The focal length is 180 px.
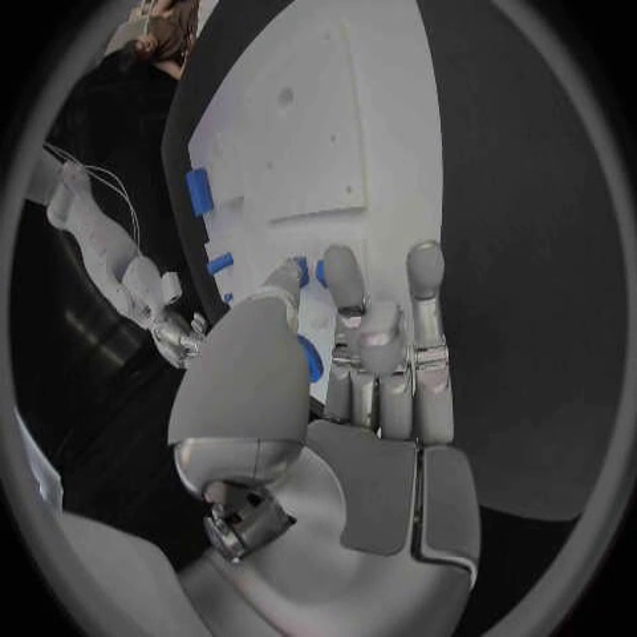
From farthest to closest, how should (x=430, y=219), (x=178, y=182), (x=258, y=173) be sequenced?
(x=178, y=182) → (x=258, y=173) → (x=430, y=219)

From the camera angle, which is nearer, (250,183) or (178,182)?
(250,183)

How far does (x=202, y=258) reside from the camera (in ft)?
1.391

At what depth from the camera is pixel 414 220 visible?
9.3cm

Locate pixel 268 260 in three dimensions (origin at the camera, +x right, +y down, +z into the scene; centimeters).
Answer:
(-6.0, -5.6, 20.3)

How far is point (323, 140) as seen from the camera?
0.326ft

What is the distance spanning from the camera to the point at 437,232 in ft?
0.288

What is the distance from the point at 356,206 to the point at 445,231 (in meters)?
0.058

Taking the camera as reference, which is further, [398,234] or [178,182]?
[178,182]

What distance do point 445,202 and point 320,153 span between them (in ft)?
0.280

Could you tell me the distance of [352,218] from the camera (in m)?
0.118

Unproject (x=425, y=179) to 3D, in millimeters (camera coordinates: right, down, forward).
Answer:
(59, -63, 78)

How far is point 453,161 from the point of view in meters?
0.065

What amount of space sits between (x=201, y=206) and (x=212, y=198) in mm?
23

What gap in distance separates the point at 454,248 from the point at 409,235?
29 millimetres

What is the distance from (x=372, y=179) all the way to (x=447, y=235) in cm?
5.4

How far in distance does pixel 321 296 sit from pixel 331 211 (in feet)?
0.212

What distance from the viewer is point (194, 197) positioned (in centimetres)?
21.8

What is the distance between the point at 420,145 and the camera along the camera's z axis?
0.232 feet

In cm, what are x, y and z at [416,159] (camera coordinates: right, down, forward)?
(5.4, -7.1, 7.6)

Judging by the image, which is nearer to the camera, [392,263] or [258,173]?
[392,263]

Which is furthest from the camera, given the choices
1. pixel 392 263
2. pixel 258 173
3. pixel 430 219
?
pixel 258 173

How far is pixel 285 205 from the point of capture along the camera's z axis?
14.6cm
